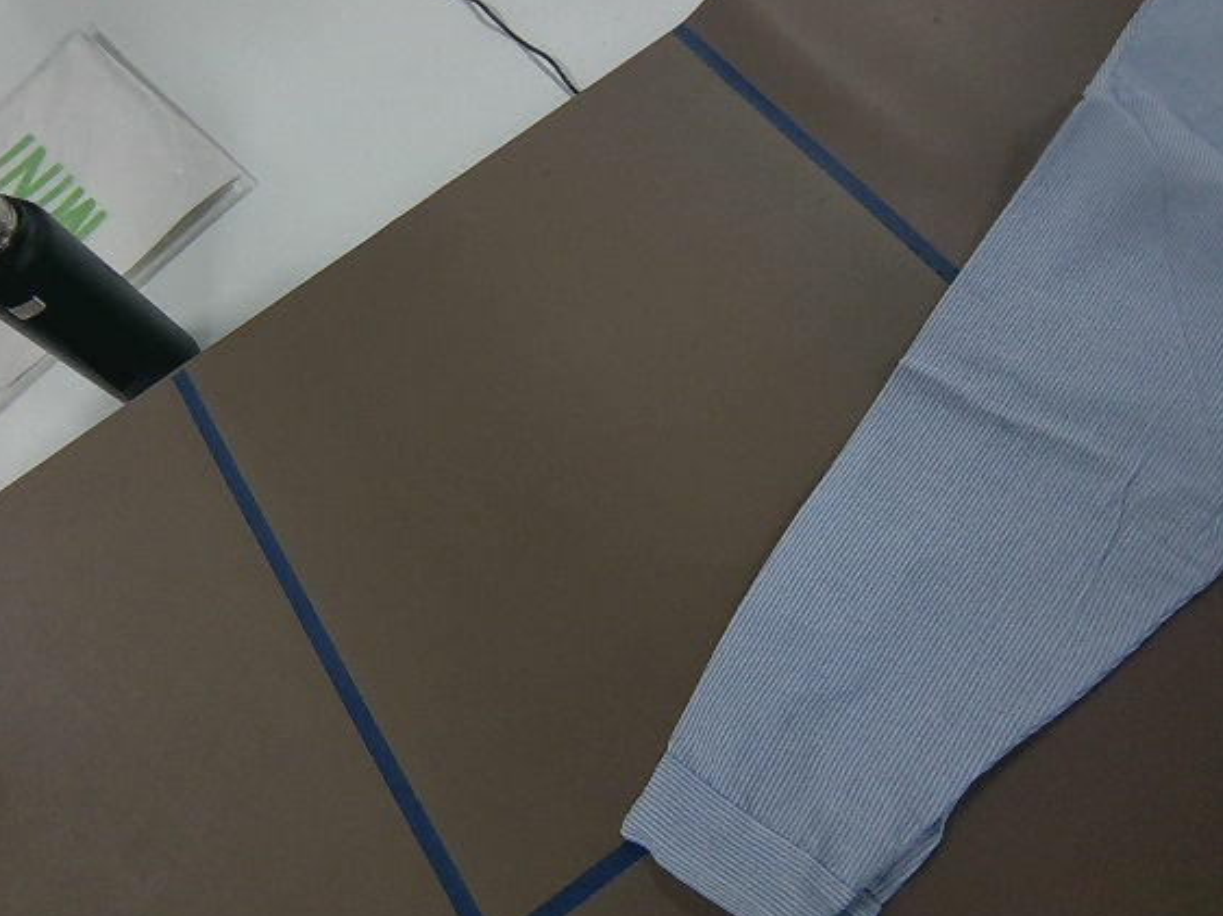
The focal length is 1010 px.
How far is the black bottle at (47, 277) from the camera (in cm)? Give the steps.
Real span ≈ 6.7 cm
Edge pixels: (13, 328), (75, 238)
Span in pixels = √((75 − 13)² + (328 − 238)²) = 109 px
Distance = focal length × real span ÷ span in pixels = 1010 × 6.7 ÷ 109 = 62.1 cm
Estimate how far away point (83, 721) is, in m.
0.564
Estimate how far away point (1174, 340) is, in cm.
52.4
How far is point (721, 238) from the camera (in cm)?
60.5
